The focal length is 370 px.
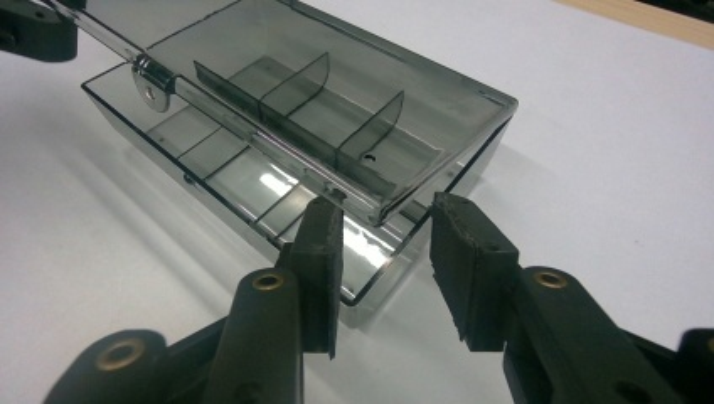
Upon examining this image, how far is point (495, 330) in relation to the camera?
75 mm

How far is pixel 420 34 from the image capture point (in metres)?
0.289

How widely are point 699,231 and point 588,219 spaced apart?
0.181 ft

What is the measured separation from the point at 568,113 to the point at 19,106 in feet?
1.194

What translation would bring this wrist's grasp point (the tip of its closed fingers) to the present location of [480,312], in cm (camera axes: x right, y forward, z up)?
(1.7, -3.8, -1.6)

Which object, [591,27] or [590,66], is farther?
[591,27]

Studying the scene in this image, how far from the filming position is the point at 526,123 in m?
0.232

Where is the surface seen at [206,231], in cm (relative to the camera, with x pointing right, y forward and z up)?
(-7.8, 19.0, -1.6)

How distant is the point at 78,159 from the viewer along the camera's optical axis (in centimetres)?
21.8

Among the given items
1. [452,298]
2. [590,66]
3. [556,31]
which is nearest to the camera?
[452,298]

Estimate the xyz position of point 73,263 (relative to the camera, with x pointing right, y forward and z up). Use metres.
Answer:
(-0.140, 0.179, -0.031)

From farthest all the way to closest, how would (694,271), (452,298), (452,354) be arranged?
(694,271)
(452,354)
(452,298)

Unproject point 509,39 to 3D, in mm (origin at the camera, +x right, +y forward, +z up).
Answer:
(120, 285, 127)

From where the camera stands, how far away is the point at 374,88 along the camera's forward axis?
22.9 centimetres

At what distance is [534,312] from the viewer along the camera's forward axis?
2.44 inches

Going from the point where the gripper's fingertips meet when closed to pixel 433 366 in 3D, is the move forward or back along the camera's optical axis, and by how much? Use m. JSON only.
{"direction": "forward", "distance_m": 0.040}

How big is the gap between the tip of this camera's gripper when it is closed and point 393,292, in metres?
0.069

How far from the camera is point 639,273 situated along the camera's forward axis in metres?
0.175

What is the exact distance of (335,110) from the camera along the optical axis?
0.783 feet

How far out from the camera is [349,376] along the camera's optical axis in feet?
0.494

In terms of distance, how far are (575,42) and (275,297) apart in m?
0.315

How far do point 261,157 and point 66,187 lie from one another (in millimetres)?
110

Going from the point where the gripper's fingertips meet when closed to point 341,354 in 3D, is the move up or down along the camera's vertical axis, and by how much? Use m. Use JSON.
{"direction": "down", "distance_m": 0.059}

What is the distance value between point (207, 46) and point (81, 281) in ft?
0.498

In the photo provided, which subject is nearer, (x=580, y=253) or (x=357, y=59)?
(x=580, y=253)

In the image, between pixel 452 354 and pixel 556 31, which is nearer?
pixel 452 354

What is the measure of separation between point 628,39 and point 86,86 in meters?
0.369
